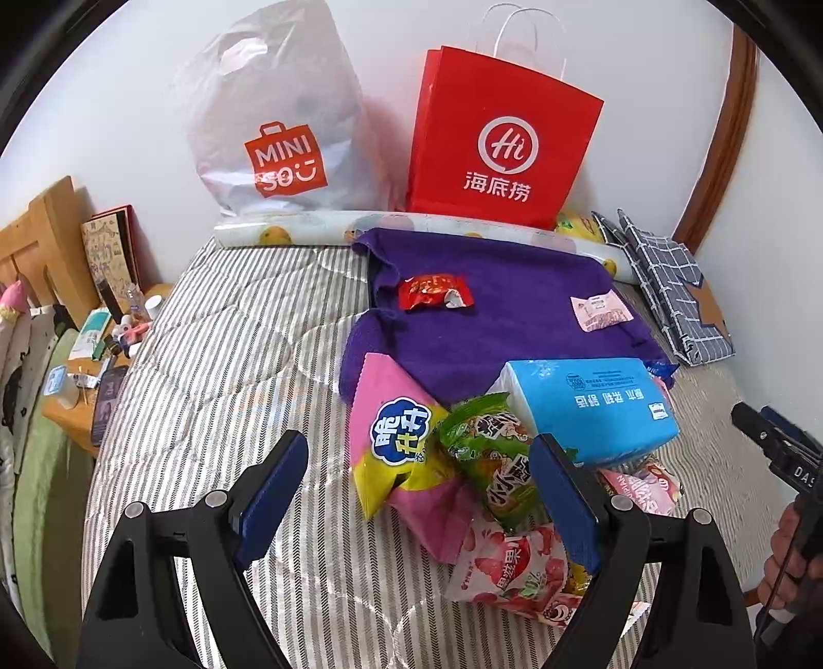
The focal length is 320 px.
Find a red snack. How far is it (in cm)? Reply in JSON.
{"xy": [436, 291], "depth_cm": 29.9}
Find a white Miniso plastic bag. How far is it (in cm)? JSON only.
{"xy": [278, 123], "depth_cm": 25.7}
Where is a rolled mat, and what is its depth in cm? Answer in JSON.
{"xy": [288, 233], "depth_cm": 34.1}
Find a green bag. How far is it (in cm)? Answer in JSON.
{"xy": [489, 453], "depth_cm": 16.0}
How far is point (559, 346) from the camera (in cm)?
31.8
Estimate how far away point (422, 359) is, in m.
0.273
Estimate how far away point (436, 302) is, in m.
0.303
